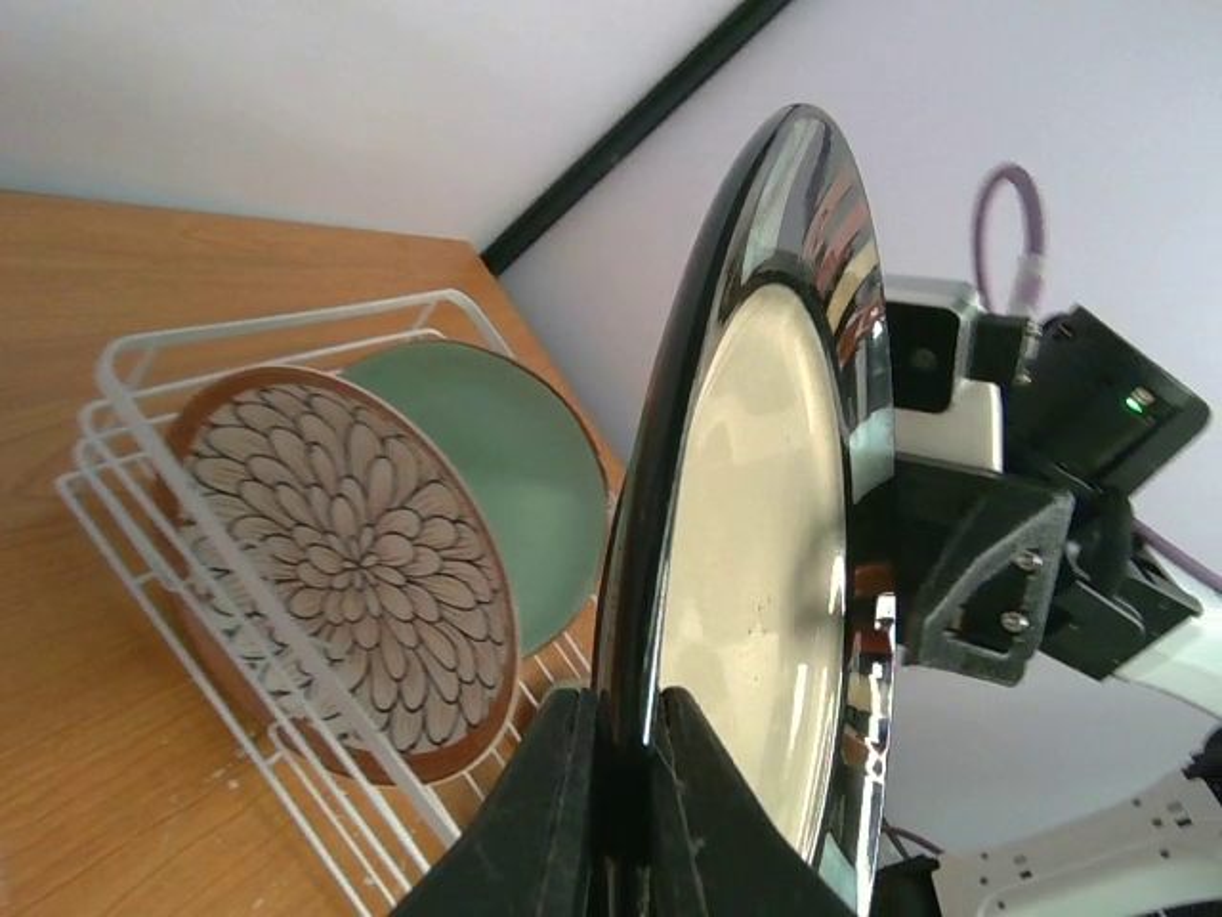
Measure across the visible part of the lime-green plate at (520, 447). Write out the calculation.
True size ≈ 17.6 cm
Edges: (424, 341), (589, 595)
Size in the image = √((589 - 424)² + (595 - 341)²) = 303 px
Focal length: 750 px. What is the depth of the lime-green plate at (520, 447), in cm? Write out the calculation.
Depth = focal length × true size / size in the image = 750 × 17.6 / 303 = 43.6 cm
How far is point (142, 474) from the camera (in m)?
0.39
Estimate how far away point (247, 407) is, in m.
0.33
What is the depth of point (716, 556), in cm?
15.8
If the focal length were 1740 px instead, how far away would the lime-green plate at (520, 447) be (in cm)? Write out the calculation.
Depth = focal length × true size / size in the image = 1740 × 17.6 / 303 = 101.1 cm
